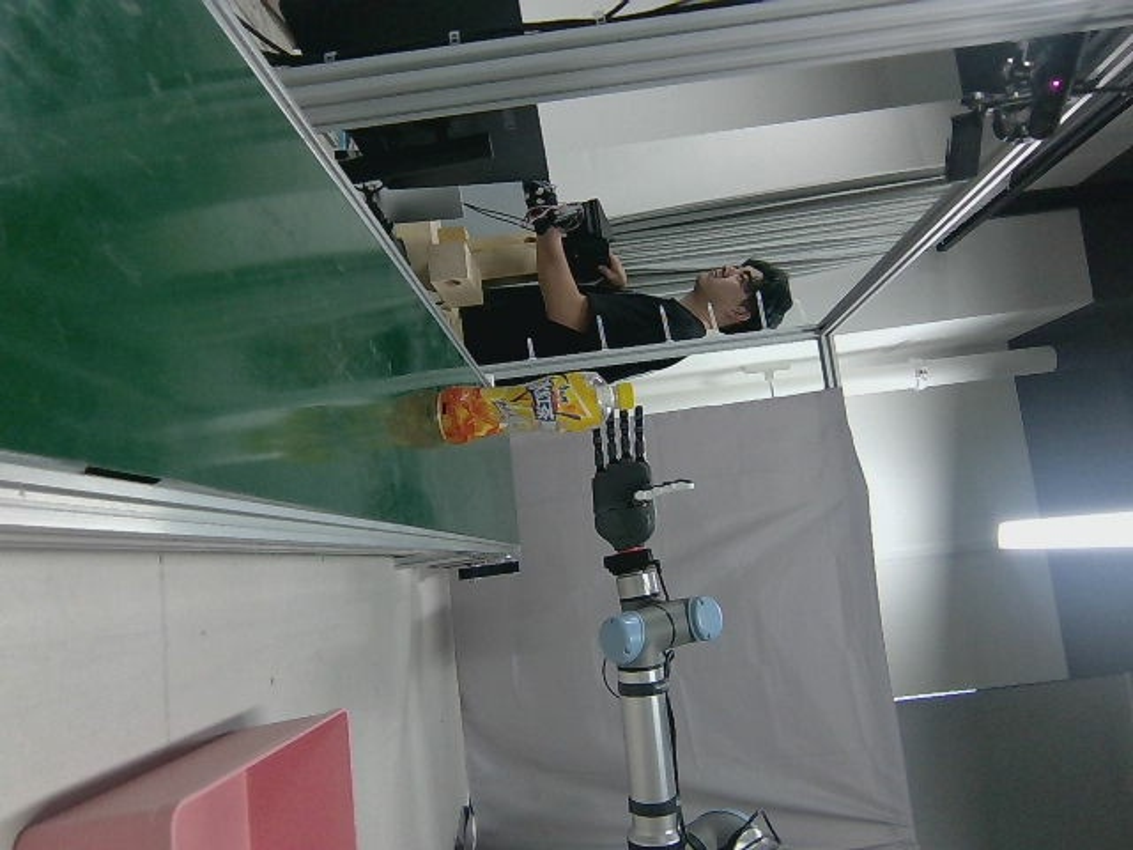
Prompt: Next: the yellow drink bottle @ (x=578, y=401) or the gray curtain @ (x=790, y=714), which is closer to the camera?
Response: the yellow drink bottle

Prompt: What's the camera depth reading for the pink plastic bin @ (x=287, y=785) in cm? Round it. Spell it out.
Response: seventy-seven centimetres

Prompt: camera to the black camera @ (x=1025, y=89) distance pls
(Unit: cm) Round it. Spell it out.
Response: eighty-six centimetres

